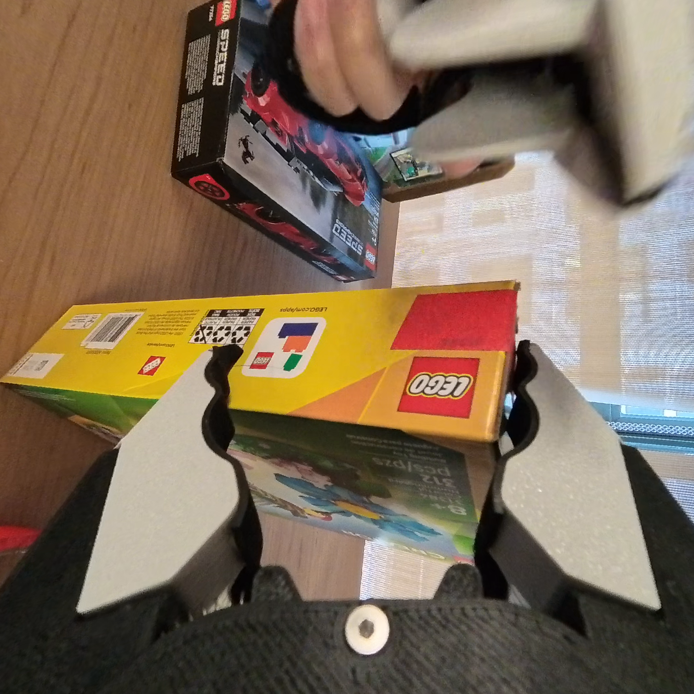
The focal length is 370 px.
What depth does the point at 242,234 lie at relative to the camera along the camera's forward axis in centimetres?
38.1

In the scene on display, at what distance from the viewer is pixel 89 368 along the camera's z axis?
0.615ft

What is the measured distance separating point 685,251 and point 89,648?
0.701 meters

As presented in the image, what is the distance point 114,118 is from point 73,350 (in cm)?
17.5

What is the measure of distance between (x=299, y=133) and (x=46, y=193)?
21.0 cm

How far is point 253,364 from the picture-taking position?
0.143 metres

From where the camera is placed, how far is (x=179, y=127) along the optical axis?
12.50 inches

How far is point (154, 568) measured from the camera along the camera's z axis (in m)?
0.061

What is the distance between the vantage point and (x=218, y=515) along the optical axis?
6.9cm

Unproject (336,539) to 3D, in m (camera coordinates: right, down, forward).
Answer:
(-0.014, 0.280, 0.518)

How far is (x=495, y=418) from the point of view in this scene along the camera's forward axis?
9.1 centimetres

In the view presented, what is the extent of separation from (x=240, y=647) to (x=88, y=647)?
23 millimetres

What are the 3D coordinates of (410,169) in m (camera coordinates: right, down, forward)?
(0.091, -0.242, 0.525)

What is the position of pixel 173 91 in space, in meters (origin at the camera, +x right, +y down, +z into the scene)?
(-0.135, -0.201, 0.321)

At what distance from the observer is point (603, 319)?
0.525 m

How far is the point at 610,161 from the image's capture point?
78mm
